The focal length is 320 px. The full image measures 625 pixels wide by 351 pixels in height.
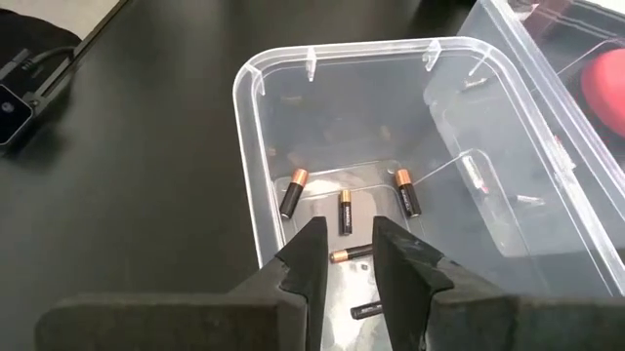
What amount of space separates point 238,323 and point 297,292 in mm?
27

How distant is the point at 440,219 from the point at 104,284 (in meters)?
0.305

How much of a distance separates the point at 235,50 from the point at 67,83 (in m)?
0.177

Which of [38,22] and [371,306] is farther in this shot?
[38,22]

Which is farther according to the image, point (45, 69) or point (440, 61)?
point (45, 69)

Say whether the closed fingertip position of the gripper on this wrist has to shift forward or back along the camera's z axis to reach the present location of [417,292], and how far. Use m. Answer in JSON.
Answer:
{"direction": "back", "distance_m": 0.041}

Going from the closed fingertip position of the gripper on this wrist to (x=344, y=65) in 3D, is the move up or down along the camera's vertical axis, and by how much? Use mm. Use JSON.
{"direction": "up", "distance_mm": 91}

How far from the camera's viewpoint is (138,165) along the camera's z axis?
0.996 ft

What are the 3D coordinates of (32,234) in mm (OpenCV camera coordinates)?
(-239, 49, 268)

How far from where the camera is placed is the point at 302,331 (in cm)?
6.3

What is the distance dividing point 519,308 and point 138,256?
0.978 ft

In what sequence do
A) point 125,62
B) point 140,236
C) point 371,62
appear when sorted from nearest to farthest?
point 371,62
point 140,236
point 125,62

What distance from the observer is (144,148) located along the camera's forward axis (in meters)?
0.311

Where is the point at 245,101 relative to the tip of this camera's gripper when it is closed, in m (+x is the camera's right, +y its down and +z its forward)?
(-0.049, -0.062, 0.073)

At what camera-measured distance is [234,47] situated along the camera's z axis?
0.373m

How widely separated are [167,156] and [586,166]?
350mm

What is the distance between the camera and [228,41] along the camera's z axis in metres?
0.375

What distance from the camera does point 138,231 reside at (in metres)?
0.281

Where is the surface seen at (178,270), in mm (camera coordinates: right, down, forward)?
(-116, 81, 273)

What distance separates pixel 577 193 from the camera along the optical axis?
187 millimetres

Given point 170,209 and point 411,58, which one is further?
point 170,209

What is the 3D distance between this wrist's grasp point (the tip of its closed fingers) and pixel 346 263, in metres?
0.197

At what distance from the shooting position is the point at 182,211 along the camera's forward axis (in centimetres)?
29.3

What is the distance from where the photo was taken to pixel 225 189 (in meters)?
0.306

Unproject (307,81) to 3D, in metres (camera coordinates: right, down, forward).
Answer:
(-0.004, -0.064, 0.213)

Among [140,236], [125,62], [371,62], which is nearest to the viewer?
[371,62]

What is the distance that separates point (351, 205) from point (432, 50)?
0.161 metres
